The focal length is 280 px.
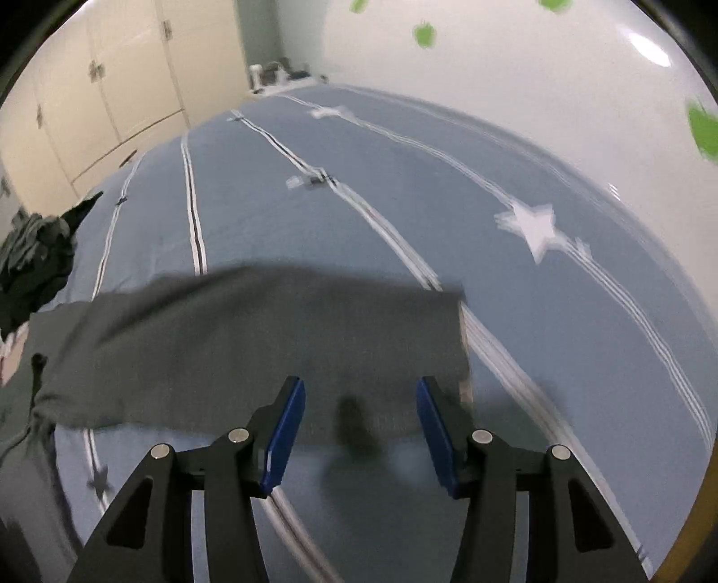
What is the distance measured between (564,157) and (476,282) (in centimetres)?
42.1

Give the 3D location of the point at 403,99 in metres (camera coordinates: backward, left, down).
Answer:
(-0.557, -0.115, -0.555)

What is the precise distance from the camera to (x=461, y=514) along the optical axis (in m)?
0.119

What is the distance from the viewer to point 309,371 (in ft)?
0.584

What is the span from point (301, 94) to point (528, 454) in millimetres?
994

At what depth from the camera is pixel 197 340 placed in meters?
0.192

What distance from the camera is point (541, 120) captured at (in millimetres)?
345

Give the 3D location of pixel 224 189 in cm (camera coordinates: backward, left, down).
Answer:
(-33.8, 19.3, -17.9)

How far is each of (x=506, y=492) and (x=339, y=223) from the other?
0.253 m

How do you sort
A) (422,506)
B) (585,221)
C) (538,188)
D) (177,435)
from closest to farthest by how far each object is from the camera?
1. (422,506)
2. (177,435)
3. (585,221)
4. (538,188)

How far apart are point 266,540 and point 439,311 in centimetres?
19.4

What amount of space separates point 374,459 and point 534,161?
1.590 feet

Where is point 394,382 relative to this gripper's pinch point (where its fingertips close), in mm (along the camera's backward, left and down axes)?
(-40, -21, 7)

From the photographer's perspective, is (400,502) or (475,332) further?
(475,332)

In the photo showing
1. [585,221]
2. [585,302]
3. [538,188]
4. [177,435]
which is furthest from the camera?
[538,188]

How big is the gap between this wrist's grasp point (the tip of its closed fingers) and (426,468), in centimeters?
6.5

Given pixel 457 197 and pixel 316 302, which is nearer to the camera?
pixel 316 302

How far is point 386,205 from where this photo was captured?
0.273 m

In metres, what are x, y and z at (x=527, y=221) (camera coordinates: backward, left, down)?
(-0.253, -0.185, -0.101)

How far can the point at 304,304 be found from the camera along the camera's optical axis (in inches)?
8.21

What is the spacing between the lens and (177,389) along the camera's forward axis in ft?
0.561

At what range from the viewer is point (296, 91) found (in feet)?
2.399

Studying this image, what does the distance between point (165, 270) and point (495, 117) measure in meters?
0.656

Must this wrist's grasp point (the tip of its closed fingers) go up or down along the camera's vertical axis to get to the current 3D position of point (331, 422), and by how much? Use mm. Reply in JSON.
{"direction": "down", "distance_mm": 29}

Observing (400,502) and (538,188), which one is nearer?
(400,502)

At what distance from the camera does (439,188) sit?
0.950 feet

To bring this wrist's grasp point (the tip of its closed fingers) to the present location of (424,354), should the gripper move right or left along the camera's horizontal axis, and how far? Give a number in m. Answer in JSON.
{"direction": "right", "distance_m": 0.042}
